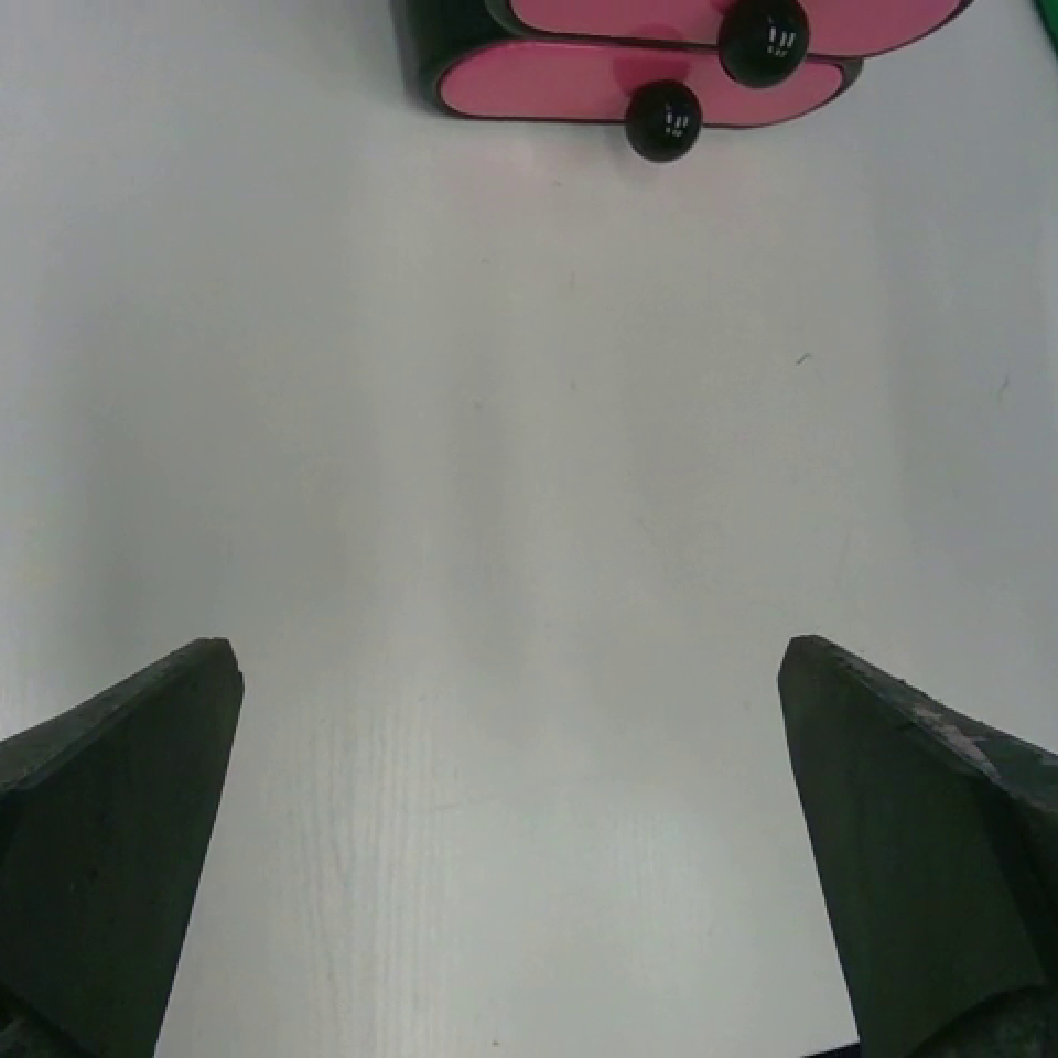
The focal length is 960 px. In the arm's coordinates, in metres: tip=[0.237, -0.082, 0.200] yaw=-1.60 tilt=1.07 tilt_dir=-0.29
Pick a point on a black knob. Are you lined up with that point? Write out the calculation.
Black knob: pixel (748, 45)
Spot straight below the gripper: (275, 654)
Offset right in the image ≈ 0.127 m
Offset up in the image ≈ 0.195 m
Image right, in the arm's axes = (cos(yaw), sin(yaw)) = (cos(-1.60), sin(-1.60)) = (-0.029, -1.000)
Image up, in the arm's axes = (-sin(yaw), cos(yaw)) = (1.000, -0.029)
Move = offset right * image right + offset up * image up = 0.127 * (-0.029, -1.000) + 0.195 * (1.000, -0.029) = (0.191, -0.133) m
Target = tip + move = (0.237, -0.082) + (0.191, -0.133) = (0.428, -0.215) m
Distance to move = sqrt(0.191^2 + (-0.133)^2) = 0.233 m
Lined up (within 0.02 m)? 0.233 >= 0.02, so no
